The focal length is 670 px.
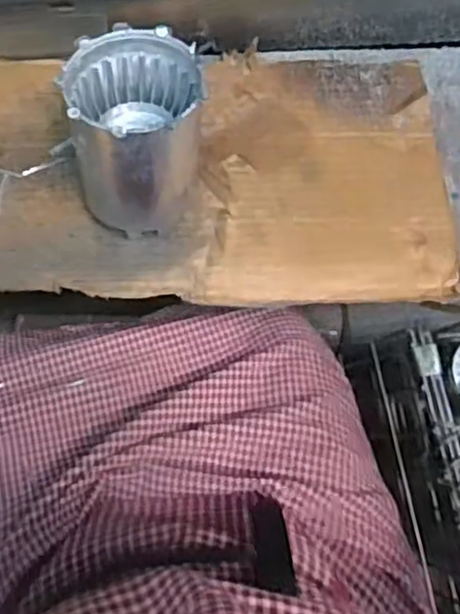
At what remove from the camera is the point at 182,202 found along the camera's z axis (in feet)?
1.597

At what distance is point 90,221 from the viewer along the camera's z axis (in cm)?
50.0

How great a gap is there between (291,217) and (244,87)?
0.123 meters

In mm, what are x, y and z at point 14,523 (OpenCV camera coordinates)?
(-177, 174, 558)

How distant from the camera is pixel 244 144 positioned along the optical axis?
0.528 metres

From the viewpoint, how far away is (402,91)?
0.558 meters

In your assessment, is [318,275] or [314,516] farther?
[314,516]

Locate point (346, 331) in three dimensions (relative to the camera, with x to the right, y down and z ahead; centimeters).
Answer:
(21.0, 3.8, 127.5)

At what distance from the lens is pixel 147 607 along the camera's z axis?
0.331 m

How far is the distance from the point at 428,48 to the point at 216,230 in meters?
0.267

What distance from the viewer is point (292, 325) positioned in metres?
0.720

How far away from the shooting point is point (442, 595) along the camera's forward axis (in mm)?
882

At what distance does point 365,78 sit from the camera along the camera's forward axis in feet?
1.836

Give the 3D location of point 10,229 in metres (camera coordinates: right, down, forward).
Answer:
(-0.169, -0.060, 0.494)

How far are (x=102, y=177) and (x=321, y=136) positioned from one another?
192mm

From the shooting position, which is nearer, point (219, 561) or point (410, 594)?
point (219, 561)

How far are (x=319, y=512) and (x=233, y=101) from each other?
344 mm

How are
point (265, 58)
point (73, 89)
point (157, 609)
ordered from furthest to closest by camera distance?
point (265, 58) > point (73, 89) > point (157, 609)

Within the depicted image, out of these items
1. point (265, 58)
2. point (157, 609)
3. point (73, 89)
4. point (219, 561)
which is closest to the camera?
point (157, 609)

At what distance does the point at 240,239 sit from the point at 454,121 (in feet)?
0.713

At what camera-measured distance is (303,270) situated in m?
0.508

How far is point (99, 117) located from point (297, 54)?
208 millimetres

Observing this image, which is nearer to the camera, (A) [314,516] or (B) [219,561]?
(B) [219,561]
